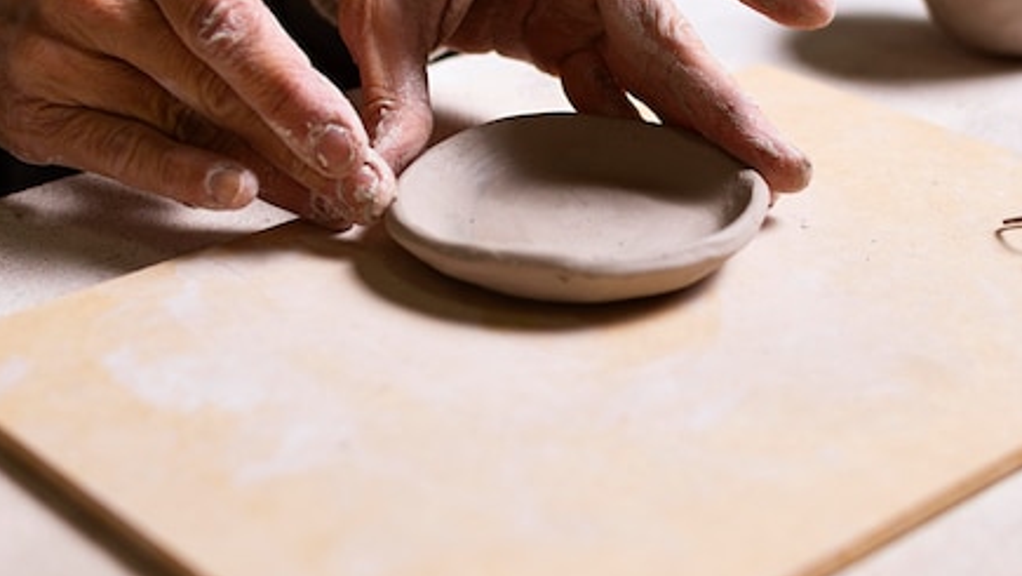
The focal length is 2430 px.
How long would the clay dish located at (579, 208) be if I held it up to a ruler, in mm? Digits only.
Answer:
123
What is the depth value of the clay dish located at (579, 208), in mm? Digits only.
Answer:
810
